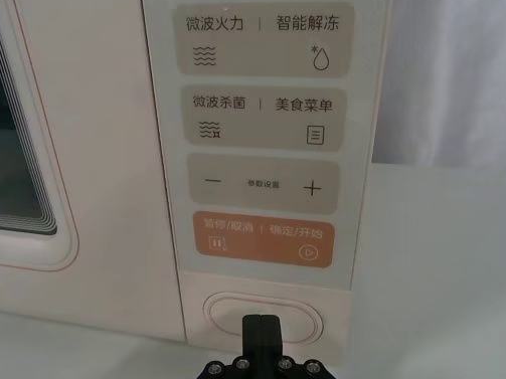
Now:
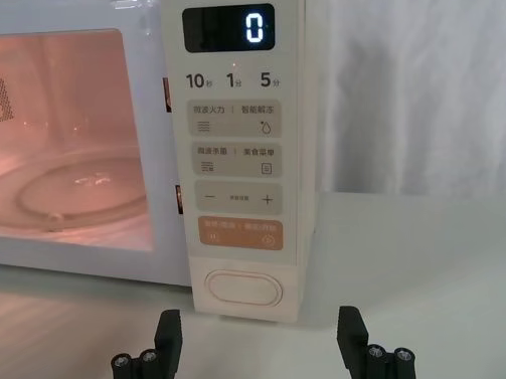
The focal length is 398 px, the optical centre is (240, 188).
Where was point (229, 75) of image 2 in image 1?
out of view
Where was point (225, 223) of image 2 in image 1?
[238, 224]
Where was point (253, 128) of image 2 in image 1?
[296, 59]
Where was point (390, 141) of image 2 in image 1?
[429, 99]
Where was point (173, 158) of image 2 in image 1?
[151, 115]
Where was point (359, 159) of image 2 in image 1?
[388, 121]
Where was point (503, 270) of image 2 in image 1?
out of view
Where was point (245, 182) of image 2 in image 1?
[276, 158]
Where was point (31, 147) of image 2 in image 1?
out of view
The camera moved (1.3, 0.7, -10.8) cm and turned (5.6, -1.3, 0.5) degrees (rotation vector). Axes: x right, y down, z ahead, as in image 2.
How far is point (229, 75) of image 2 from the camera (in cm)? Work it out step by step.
Same point in image 1: out of view, so can't triangulate
Estimated depth ~ 23.0 cm
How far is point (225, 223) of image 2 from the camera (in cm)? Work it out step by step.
Same point in image 1: (238, 224)
Lens distortion: small
Without the rotation = (238, 224) rotated by (-5.6, 1.3, -0.5) degrees = (248, 264)
Parallax in y = 264 - 223 = 41 px
Pixels from centre = 264 - 188 = 76 px
Depth = (focal length * move down - pixels from centre * move ahead) / parallax = (398 * 0.7 - 76 * (-10.8)) / 41 = (278.6 - (-820.8)) / 41 = 1099.4 / 41 = 26.8 cm
